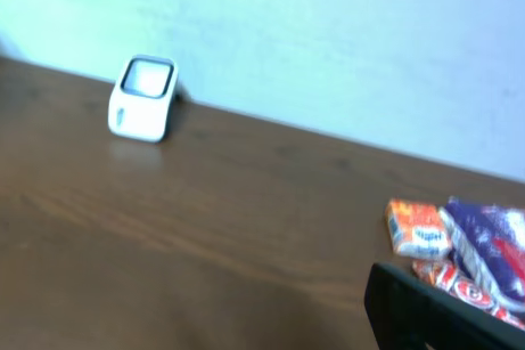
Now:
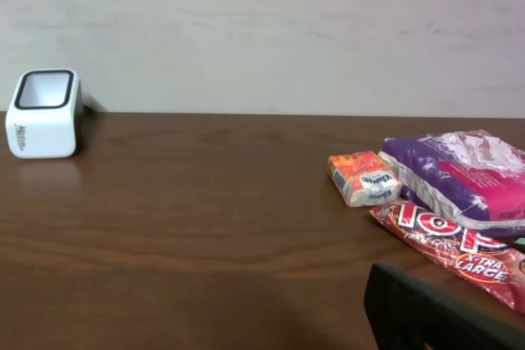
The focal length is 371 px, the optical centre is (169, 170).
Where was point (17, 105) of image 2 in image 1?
[122, 87]
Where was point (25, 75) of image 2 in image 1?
[132, 60]
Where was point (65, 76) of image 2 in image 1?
[166, 68]
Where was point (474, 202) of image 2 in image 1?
[514, 287]
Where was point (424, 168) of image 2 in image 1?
[477, 240]
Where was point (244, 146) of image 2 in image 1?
[312, 167]
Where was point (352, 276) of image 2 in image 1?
hidden
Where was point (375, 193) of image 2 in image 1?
[423, 249]
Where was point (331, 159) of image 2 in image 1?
[392, 204]
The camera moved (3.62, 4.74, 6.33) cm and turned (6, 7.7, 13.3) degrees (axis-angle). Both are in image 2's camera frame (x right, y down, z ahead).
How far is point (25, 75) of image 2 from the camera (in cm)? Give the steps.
Match in image 1: (132, 60)
Lens distortion: small
Without the rotation = (132, 60) rotated by (-6, -7.7, -13.3) degrees = (62, 116)
Disparity in y = 116 - 75 = 41 px
Pixels from centre = 116 - 170 = -54 px
Depth = (focal length * move down - pixels from centre * move ahead) / disparity = (371 * 4.74 - (-54) * 6.33) / 41 = (1758.54 - (-341.82)) / 41 = 2100.36 / 41 = 51.2 cm
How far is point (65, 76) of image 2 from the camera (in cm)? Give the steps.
Match in image 1: (166, 68)
Lens distortion: small
Without the rotation = (166, 68) rotated by (-6, -7.7, -13.3) degrees = (98, 116)
Disparity in y = 116 - 76 = 40 px
Pixels from centre = 116 - 170 = -54 px
Depth = (focal length * move down - pixels from centre * move ahead) / disparity = (371 * 4.74 - (-54) * 6.33) / 40 = (1758.54 - (-341.82)) / 40 = 2100.36 / 40 = 52.5 cm
